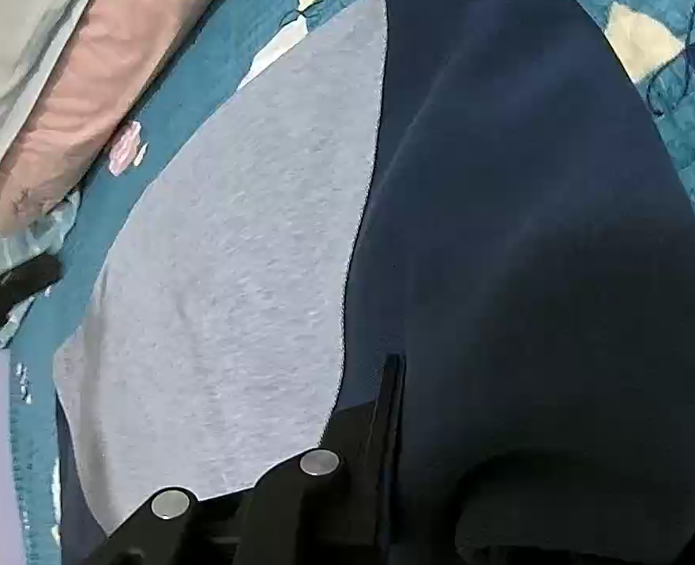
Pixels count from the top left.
From the lens, the spot at (x=664, y=426) is about 65 millimeters away.
The spot at (x=601, y=320) lies at roughly 77 millimeters from the camera.
The distance between the camera and the spot at (x=568, y=344) comes out to 78 millimeters.
In terms of distance to the camera, between the spot at (x=22, y=92) and the spot at (x=388, y=452) the larger belongs to the spot at (x=22, y=92).
Straight-line distance, the spot at (x=388, y=452) to the spot at (x=633, y=354): 47 millimeters.
The distance of the spot at (x=601, y=320) from the spot at (x=664, y=426) is about 22 millimeters.
